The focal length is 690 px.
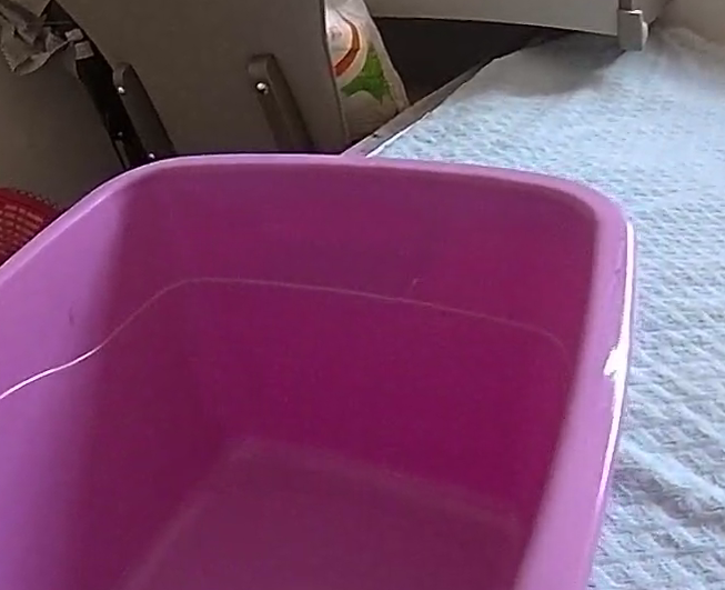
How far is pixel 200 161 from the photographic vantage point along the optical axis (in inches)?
12.86

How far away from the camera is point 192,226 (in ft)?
1.114

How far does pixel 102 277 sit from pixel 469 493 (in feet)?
0.732

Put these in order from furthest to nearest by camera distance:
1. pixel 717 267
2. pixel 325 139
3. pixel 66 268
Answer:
pixel 325 139 > pixel 717 267 > pixel 66 268

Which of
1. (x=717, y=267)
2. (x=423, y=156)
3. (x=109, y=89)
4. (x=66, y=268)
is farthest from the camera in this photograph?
(x=109, y=89)

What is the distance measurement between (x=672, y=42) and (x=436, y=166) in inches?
38.53

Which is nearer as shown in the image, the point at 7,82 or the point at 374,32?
the point at 374,32

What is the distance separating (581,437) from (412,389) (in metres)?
0.185

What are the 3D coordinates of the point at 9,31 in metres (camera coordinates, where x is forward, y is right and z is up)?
(1.026, -0.580, 0.499)

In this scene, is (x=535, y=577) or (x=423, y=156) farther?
(x=423, y=156)

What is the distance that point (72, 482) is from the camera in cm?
30.6

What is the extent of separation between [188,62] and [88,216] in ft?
2.046

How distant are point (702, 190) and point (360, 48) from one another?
462mm

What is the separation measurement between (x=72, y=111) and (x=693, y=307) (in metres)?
1.195

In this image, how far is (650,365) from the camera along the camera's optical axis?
438 mm

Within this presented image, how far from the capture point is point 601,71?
90.0 centimetres

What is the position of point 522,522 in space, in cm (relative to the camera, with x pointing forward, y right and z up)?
(33.7, 8.6, -11.5)

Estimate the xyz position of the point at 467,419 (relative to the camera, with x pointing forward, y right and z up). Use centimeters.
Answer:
(33.5, 5.3, -6.0)

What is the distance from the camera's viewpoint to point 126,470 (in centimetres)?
34.0

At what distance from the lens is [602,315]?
196mm

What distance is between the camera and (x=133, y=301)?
33.9 cm

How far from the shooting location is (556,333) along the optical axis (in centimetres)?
28.5
